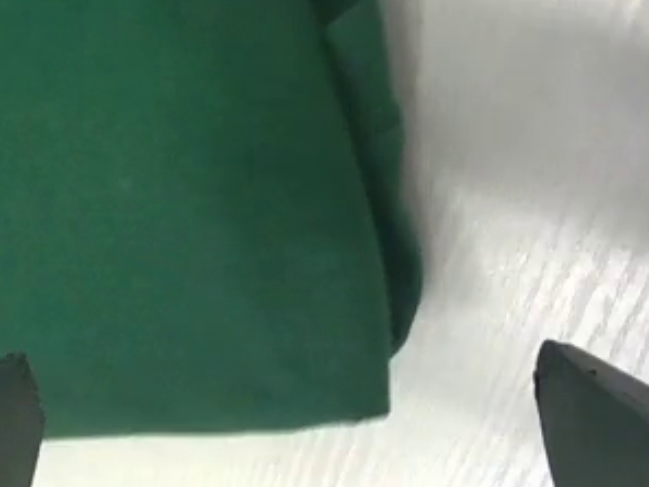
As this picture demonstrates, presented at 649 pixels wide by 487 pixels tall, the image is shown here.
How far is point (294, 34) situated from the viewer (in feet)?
0.642

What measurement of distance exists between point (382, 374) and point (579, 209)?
6.2 cm

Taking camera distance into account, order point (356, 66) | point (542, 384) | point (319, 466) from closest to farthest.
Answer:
point (542, 384), point (356, 66), point (319, 466)

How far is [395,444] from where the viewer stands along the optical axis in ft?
0.757

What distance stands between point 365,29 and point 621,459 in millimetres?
112

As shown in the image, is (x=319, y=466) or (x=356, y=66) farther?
(x=319, y=466)

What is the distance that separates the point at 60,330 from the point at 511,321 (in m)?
0.133

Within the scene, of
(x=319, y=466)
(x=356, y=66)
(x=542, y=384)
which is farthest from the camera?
(x=319, y=466)

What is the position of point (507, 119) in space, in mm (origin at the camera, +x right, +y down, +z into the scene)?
(41, -28, 194)

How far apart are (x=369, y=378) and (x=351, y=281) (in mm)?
26

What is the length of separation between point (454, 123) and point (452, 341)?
0.178ft

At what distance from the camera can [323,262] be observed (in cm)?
20.9

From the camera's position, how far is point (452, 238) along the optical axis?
0.680 ft

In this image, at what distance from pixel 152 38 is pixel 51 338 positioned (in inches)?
3.96

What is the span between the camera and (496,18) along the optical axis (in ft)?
0.624

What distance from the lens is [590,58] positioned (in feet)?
0.601

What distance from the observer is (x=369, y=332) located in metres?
0.210

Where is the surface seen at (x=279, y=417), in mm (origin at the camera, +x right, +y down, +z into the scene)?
(-12, 48, 232)

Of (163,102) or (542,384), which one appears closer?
(542,384)

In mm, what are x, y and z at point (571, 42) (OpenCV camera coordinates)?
(52, -43, 184)

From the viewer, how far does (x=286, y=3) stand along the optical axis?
0.638 ft

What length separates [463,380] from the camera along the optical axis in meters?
0.216
